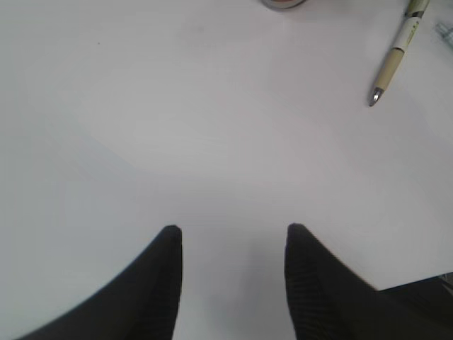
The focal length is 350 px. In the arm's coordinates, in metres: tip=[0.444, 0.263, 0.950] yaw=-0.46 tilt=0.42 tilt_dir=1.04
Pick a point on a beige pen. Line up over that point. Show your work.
Beige pen: pixel (414, 19)
Going straight down, the gripper lands at: (223, 205)
Gap right in the image ≈ 0.165 m
Gap up in the image ≈ 0.162 m
Image right, in the arm's axes = (cos(yaw), sin(yaw)) = (cos(-0.46), sin(-0.46)) = (0.896, -0.444)
Image up, in the arm's axes = (-sin(yaw), cos(yaw)) = (0.444, 0.896)
Move = gap right × image right + gap up × image up = 0.165 × (0.896, -0.444) + 0.162 × (0.444, 0.896) = (0.220, 0.072) m
Target = tip + move = (0.444, 0.263) + (0.220, 0.072) = (0.664, 0.335) m
Distance to move = √(0.220² + 0.072²) = 0.231 m
Already lined up (within 0.02 m)? 0.231 ≥ 0.02, so no
